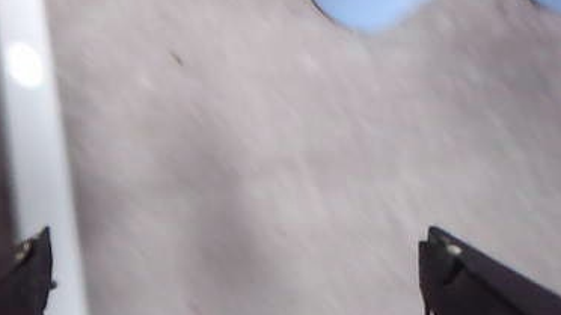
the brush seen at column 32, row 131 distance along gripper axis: 4.5 inches.
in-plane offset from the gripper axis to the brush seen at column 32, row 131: 2.9 inches to the left / 0.8 inches down.
